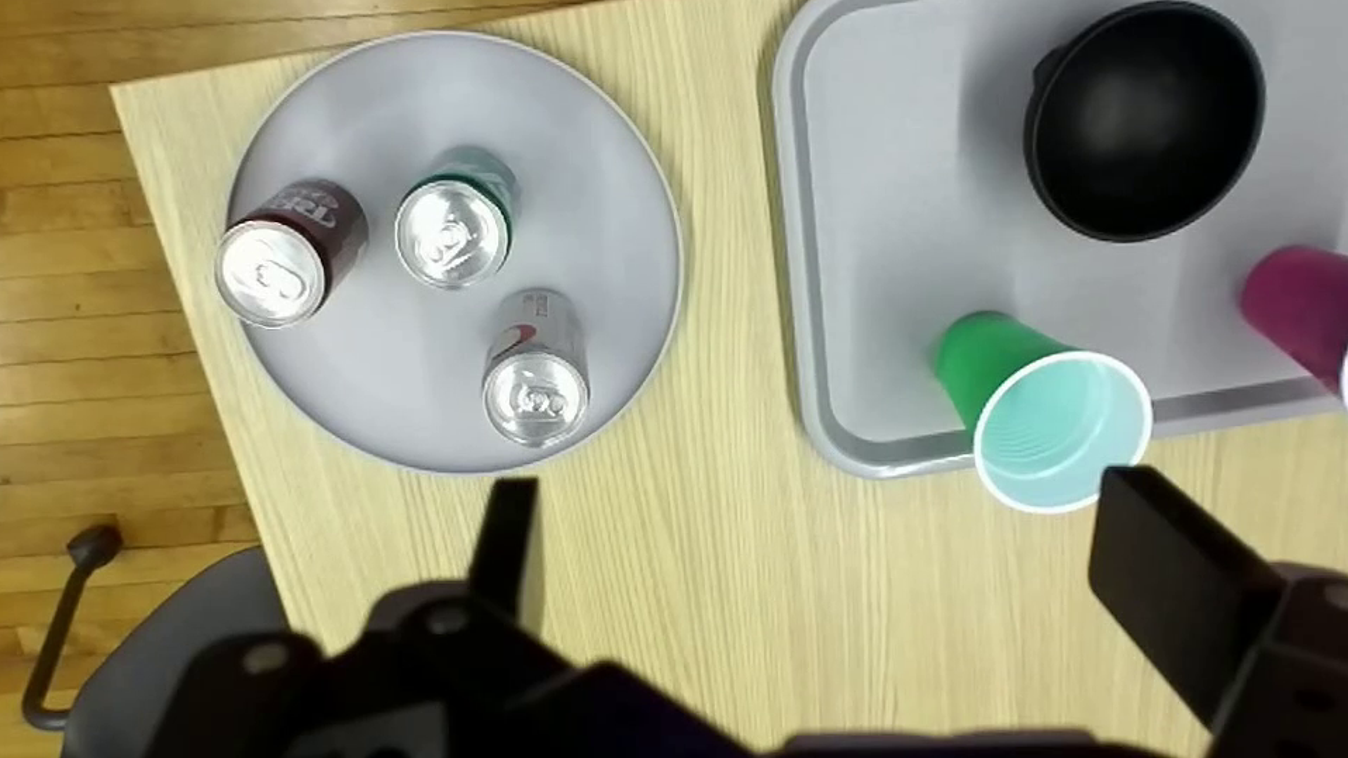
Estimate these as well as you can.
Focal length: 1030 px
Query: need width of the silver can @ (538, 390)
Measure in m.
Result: Just about 0.052 m.
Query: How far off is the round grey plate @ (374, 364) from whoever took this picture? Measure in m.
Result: I'd say 0.627 m.
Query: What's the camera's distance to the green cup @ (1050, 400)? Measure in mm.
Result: I'd estimate 607 mm.
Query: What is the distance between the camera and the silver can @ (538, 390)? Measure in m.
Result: Looks like 0.527 m.
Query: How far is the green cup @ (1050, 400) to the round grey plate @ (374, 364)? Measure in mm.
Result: That's roughly 405 mm.
